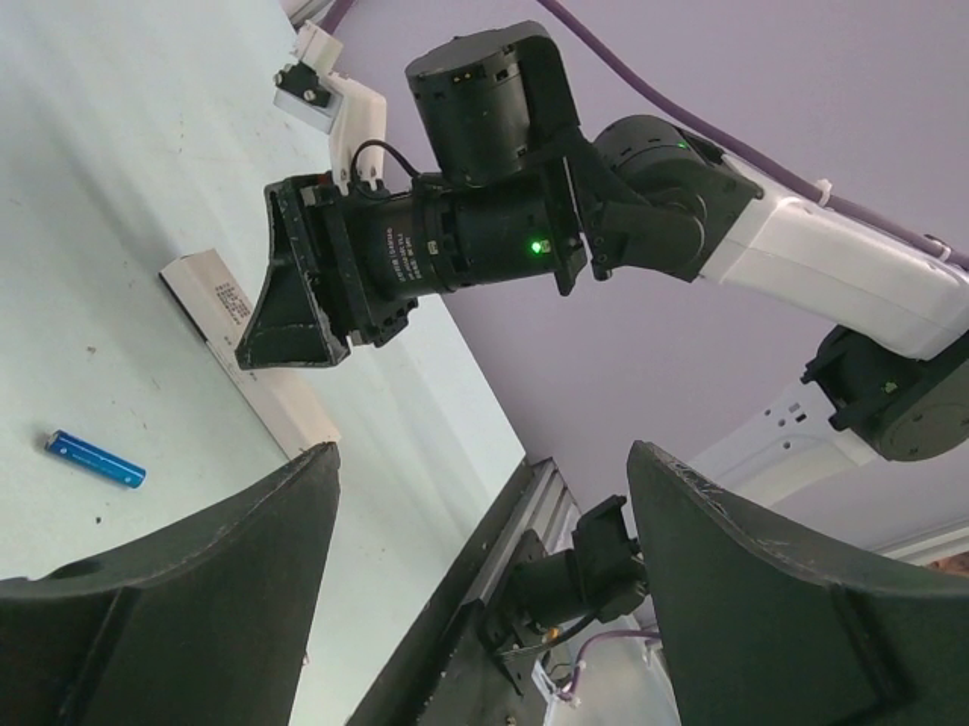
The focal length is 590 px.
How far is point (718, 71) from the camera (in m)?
0.71
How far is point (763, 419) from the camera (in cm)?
44.8
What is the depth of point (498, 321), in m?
0.85
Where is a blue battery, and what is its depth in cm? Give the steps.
Position in the image: (68, 446)
Edge pixels: (50, 438), (140, 480)
Apparent size = √((140 - 50)² + (480 - 438)²) = 99 px
Real size ≈ 4.3 cm
Distance = focal length · real size / apparent size = 590 · 4.3 / 99 = 25.6 cm
